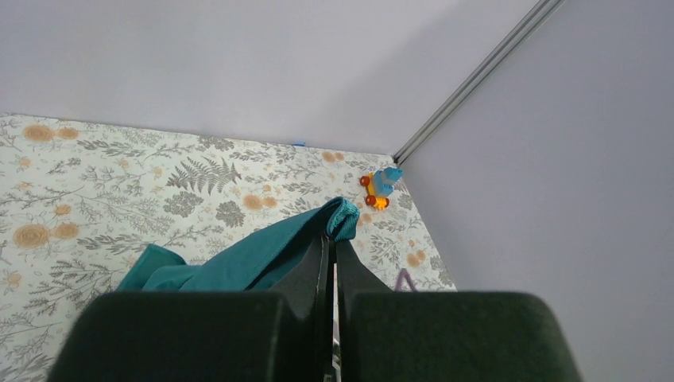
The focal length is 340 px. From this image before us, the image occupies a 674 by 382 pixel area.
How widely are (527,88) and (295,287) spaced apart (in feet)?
2.995

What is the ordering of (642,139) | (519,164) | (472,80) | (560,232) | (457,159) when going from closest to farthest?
(642,139) < (560,232) < (519,164) < (472,80) < (457,159)

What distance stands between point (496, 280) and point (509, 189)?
0.240m

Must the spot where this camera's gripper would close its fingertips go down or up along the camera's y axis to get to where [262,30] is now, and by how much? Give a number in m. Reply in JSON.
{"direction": "up", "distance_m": 0.312}

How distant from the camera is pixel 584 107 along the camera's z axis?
0.724 metres

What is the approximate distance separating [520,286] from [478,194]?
0.253 m

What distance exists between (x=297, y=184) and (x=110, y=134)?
1.298ft

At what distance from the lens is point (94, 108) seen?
24.72 inches

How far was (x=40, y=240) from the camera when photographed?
0.500 metres

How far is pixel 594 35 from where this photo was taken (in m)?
0.704

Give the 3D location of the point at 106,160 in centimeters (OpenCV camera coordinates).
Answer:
(-42.7, -6.3, 62.2)

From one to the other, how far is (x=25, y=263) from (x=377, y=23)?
2.317ft

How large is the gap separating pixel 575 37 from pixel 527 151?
0.851ft

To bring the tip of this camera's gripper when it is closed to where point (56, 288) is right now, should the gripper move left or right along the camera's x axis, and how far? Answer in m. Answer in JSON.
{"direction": "left", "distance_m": 0.396}

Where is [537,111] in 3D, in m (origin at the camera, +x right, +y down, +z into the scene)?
(0.470, -0.196, 0.800)

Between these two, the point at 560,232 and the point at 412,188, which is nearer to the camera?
the point at 560,232

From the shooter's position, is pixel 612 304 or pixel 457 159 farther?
pixel 457 159

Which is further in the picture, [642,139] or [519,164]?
[519,164]

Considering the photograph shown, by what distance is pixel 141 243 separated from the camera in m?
0.571

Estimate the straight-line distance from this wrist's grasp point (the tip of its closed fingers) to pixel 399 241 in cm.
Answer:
76.8

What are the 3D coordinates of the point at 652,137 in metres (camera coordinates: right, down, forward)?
(0.591, -0.108, 0.637)

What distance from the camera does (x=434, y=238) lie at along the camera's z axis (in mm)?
1014

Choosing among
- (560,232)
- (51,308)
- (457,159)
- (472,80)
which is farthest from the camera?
(457,159)

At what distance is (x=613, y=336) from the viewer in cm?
68.8

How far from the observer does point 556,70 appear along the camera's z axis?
30.08 inches

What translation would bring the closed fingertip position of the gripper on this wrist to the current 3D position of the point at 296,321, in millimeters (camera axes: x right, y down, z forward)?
(-3, -2, -105)

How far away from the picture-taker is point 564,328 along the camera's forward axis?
75.7cm
